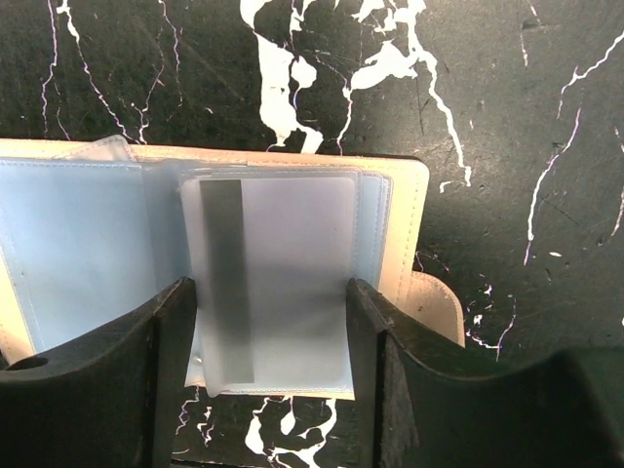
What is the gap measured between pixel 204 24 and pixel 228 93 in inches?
0.78

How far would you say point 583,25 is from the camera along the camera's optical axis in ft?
0.40

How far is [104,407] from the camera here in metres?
0.07

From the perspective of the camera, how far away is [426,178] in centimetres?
14.0

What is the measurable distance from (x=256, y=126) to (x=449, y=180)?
0.07m

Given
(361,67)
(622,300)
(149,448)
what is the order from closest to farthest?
1. (149,448)
2. (361,67)
3. (622,300)

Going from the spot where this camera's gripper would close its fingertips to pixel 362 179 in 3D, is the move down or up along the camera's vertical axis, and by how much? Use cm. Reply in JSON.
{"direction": "up", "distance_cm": 3.7}

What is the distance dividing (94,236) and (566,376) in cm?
14.6

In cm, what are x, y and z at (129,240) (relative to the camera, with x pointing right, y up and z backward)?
(-6.5, -0.2, -14.6)

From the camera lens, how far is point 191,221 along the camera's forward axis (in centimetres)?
14.0

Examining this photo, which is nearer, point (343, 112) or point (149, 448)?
point (149, 448)

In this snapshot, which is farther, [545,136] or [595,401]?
[545,136]

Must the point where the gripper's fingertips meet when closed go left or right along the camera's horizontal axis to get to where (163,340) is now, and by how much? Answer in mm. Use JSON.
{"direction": "left", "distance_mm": 22}

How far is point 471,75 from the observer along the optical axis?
0.13m

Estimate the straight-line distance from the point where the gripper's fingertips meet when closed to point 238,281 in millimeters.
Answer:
12

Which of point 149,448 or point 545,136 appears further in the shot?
point 545,136

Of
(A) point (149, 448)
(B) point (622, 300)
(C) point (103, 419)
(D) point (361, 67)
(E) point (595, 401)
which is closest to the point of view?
(E) point (595, 401)

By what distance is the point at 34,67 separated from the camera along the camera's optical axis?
0.408 feet

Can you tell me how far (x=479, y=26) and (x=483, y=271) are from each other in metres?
0.08

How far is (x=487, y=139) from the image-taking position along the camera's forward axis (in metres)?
0.14

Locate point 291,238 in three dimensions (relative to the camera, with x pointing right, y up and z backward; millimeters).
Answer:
(-7, -2, -143)

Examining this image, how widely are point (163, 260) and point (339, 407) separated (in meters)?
0.10

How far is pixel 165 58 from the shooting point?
0.12 metres

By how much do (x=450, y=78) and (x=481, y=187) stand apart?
0.122 ft

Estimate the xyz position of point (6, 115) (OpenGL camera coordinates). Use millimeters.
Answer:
(-98, 38, -131)

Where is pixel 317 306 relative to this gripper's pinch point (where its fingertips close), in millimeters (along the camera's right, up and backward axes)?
(17, -8, -7)

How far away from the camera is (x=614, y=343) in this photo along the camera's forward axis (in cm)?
17.1
